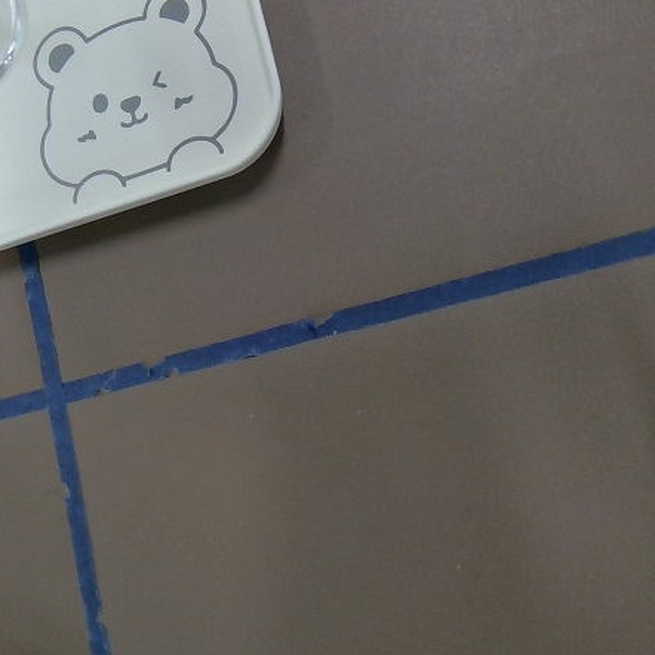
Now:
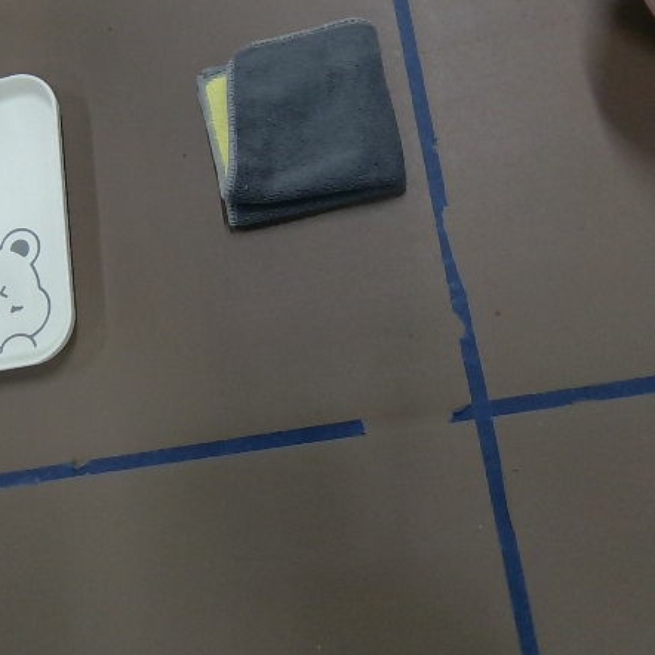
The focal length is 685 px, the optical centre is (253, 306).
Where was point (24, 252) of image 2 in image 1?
[182, 16]
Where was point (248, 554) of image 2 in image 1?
[639, 430]
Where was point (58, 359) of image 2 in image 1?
[262, 165]
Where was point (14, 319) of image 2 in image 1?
[181, 117]
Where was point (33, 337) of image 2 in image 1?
[216, 138]
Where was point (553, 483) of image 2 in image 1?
out of view
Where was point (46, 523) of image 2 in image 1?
[279, 415]
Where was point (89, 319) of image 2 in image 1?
[302, 99]
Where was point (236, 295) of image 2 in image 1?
[552, 18]
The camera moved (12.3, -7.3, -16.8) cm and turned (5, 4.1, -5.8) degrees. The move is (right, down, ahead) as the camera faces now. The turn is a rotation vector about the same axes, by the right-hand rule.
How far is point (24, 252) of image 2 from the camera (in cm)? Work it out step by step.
Same point in image 1: (182, 16)
Lens distortion: small
Corrected for the turn = (182, 16) rotated by (-5, -4.1, 5.8) degrees = (161, 74)
Parallax in y = 74 - 252 = -178 px
Pixels from centre = 74 - 306 = -232 px
Depth = (focal length · move down - pixels from centre · move ahead) / parallax = (685 · (-7.3) - (-232) · (-16.8)) / (-178) = (-5000.5 - 3897.6) / (-178) = -8898.1 / (-178) = 50.0 cm
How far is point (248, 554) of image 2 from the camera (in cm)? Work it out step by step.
Same point in image 1: (639, 430)
Lens distortion: small
Corrected for the turn = (639, 430) rotated by (-5, -4.1, 5.8) degrees = (567, 523)
Parallax in x = 567 - 248 = 319 px
Pixels from centre = 567 - 253 = 314 px
Depth = (focal length · move right - pixels from centre · move ahead) / parallax = (685 · 12.3 - 314 · (-16.8)) / 319 = (8425.5 - (-5275.2)) / 319 = 13700.7 / 319 = 42.9 cm
